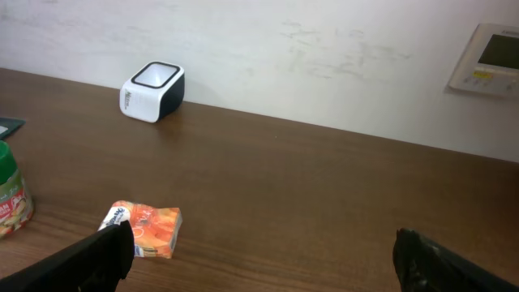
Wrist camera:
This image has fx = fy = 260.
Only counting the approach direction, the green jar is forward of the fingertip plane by 143 mm.
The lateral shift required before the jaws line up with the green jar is 246 mm to the left.
